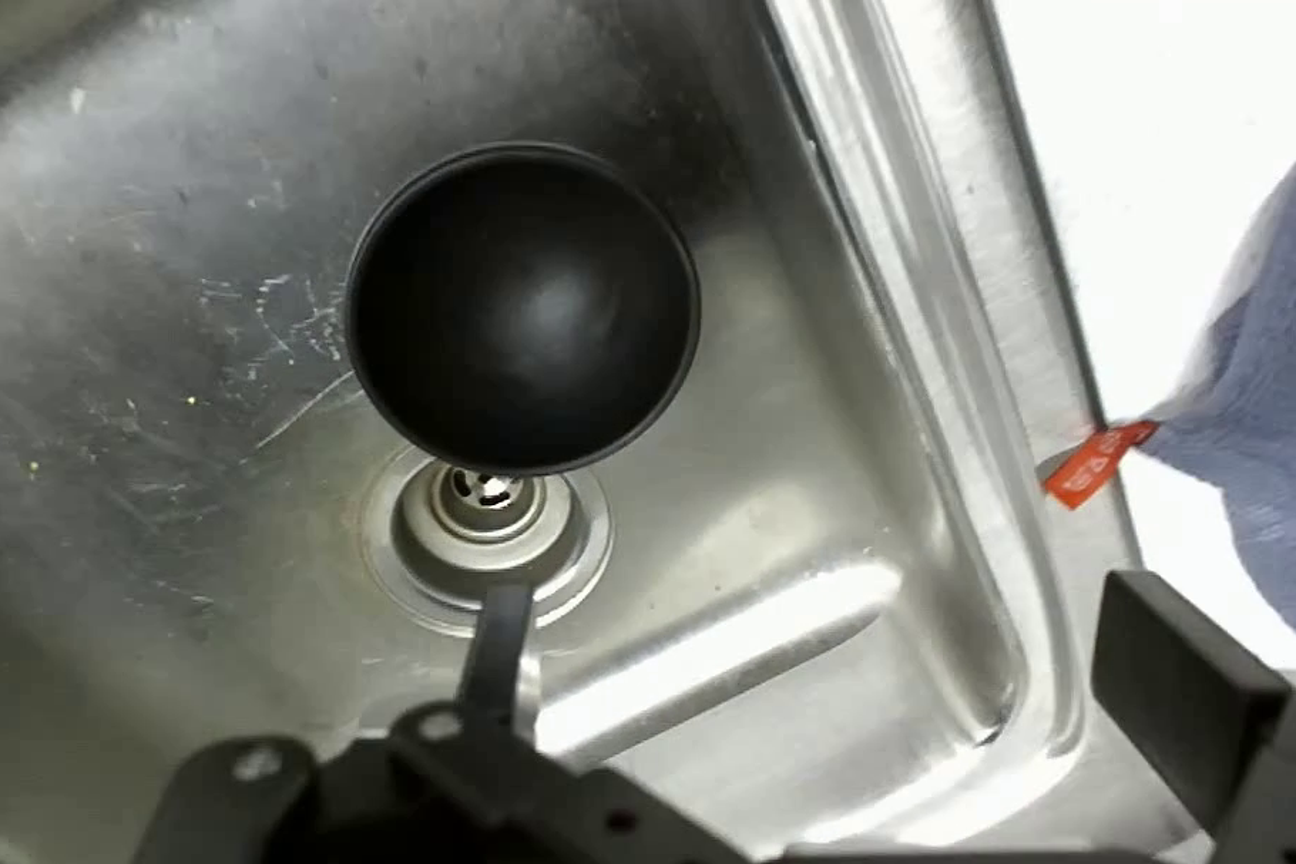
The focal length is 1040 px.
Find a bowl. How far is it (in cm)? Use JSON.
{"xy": [523, 312], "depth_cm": 37.9}
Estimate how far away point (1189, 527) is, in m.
0.364
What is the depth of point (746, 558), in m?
0.498
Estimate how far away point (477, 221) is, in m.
0.349
